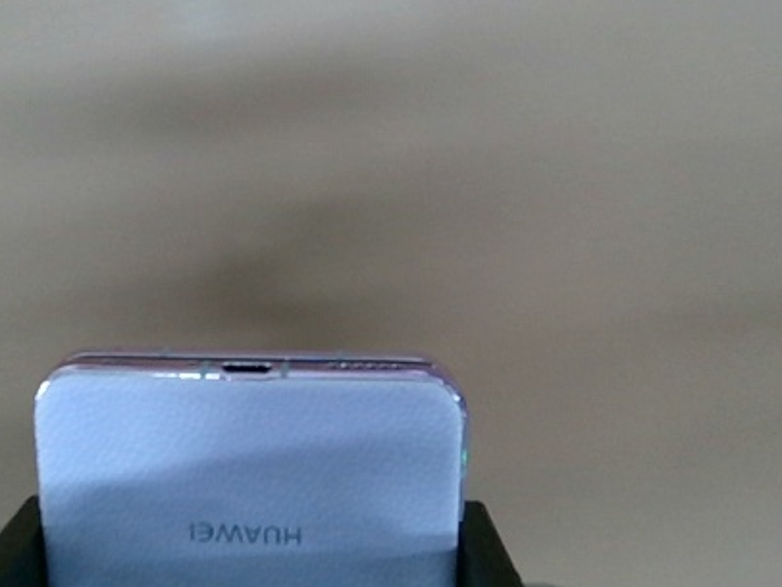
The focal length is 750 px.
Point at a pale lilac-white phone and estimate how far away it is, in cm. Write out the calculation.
Pixel: (251, 512)
Edges: (43, 524), (457, 524)
Apparent span = 457 − 43 = 414 px
True span ≈ 7.2 cm
Distance = focal length × true span / apparent span = 750 × 7.2 / 414 = 13.0 cm
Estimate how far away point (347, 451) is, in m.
0.125
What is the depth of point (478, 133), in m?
0.319
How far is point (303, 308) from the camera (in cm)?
34.0
